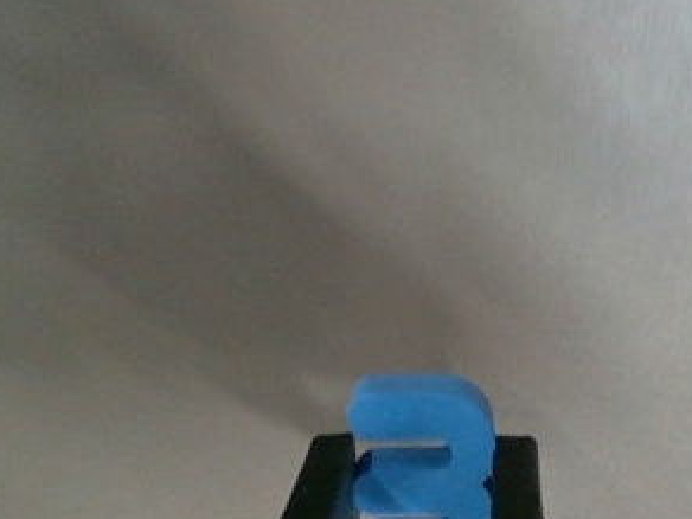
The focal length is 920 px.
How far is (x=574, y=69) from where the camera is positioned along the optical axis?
0.156m

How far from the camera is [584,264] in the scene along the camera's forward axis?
16.8 centimetres

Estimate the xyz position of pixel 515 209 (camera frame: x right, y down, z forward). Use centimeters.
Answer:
(3.1, -0.9, 16.6)

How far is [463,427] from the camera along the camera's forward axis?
0.151 metres

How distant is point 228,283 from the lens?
177mm

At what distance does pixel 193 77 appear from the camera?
16.5 centimetres

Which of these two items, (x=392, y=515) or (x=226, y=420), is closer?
(x=392, y=515)

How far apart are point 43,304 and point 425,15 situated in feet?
0.293

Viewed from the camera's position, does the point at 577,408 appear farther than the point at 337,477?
Yes

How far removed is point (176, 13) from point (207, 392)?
0.236 feet

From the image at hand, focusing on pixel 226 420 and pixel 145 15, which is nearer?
pixel 145 15

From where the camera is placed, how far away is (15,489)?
19.7 cm

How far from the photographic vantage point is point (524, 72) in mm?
157

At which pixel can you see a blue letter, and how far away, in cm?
(418, 437), 15.3 cm

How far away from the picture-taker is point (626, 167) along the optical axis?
16.1cm

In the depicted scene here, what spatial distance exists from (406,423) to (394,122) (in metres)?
0.052

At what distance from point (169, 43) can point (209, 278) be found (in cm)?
4.4

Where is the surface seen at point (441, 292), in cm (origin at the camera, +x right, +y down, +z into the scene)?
(1.8, 0.6, 17.3)
